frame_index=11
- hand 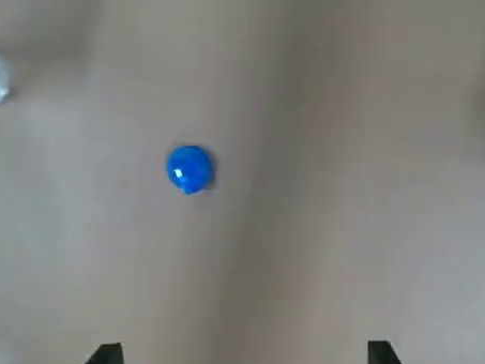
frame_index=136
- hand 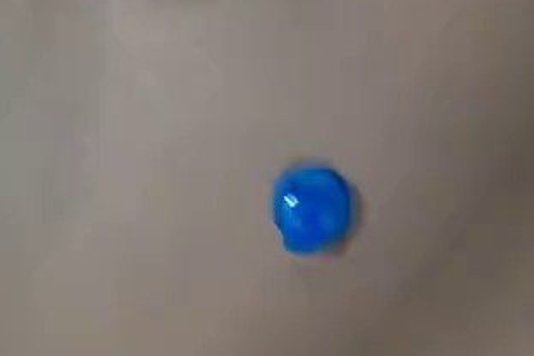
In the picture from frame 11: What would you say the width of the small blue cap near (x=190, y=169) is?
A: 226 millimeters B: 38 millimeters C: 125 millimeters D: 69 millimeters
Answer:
D
